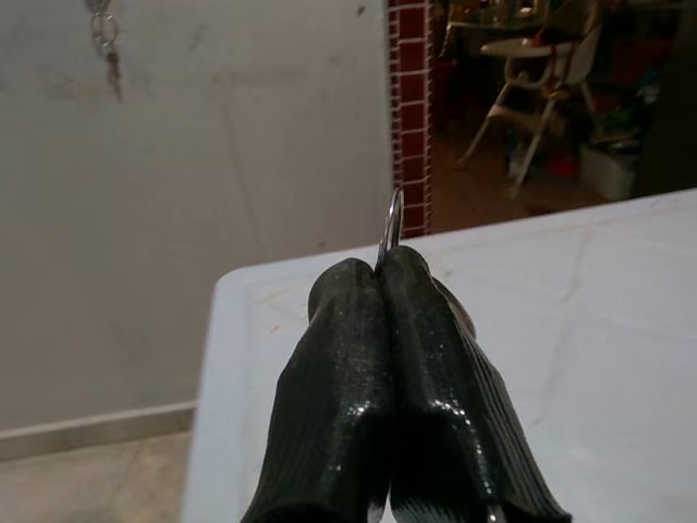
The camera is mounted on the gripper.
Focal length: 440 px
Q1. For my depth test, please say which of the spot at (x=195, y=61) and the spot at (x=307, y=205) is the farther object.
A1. the spot at (x=307, y=205)

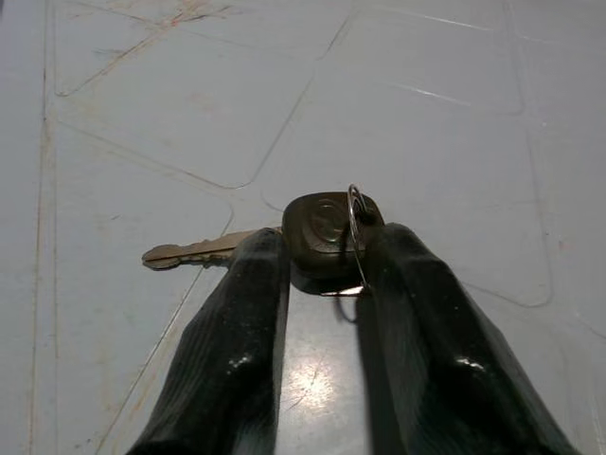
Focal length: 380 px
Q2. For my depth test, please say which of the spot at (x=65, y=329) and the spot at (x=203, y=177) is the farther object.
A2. the spot at (x=203, y=177)

